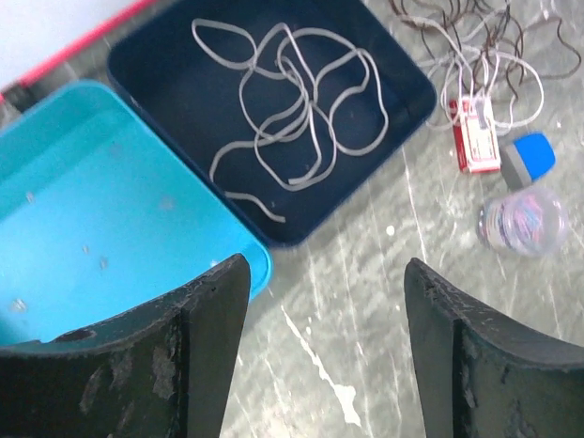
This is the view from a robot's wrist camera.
- Mirror this picture across its horizontal midline: is the dark blue tray near x=176, y=86 now right or left of centre?
- left
- Dragging the dark blue tray near x=176, y=86 to the left in the image: toward the centre or away from the centre?
- away from the centre
- If the camera panned left, would the red-and-white tag near x=474, y=128's distance from the centre of the view grow?
- yes
